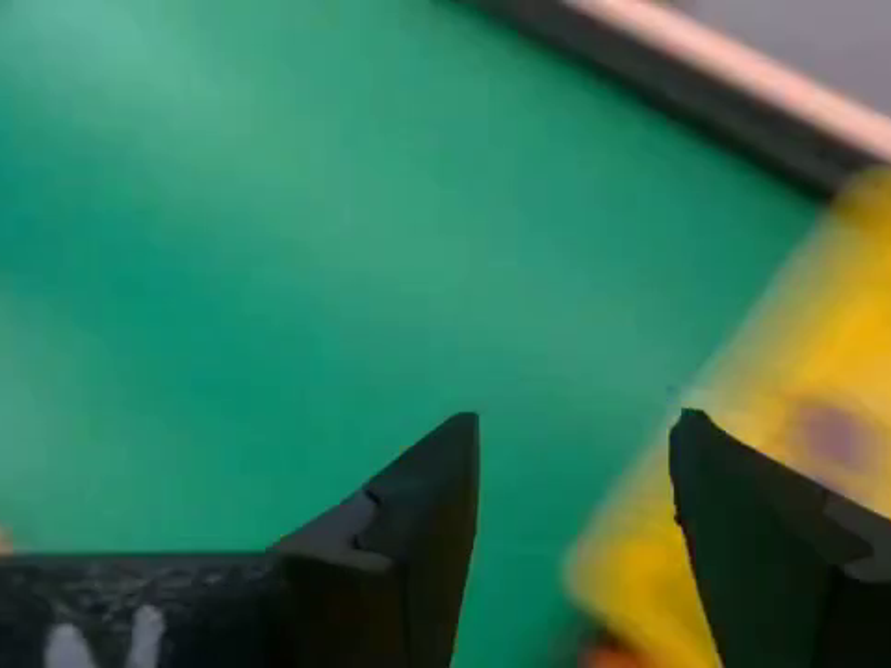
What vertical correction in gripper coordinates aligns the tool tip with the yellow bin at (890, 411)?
1.6 inches down
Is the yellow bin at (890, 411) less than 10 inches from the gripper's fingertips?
Yes
